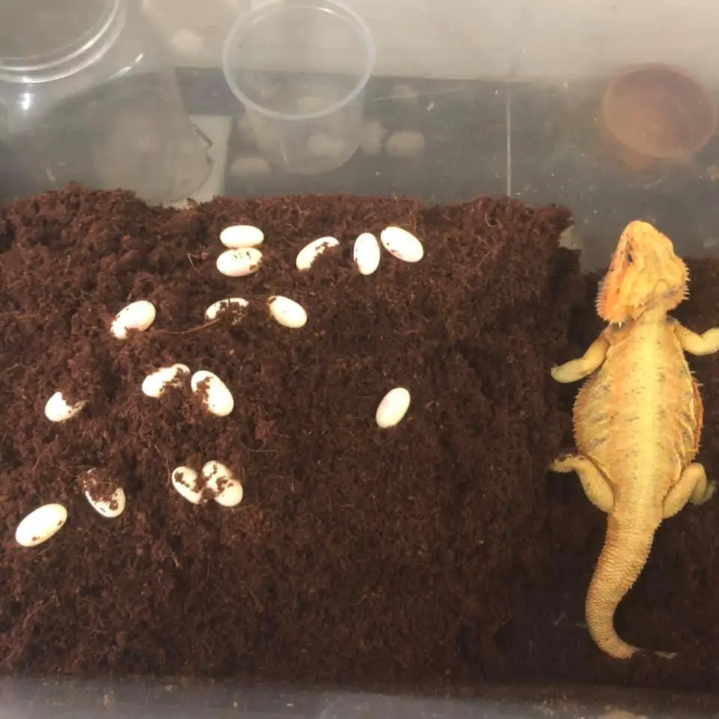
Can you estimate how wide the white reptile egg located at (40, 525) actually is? About 1.4 cm.
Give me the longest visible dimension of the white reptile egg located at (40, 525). About 2.6 cm.
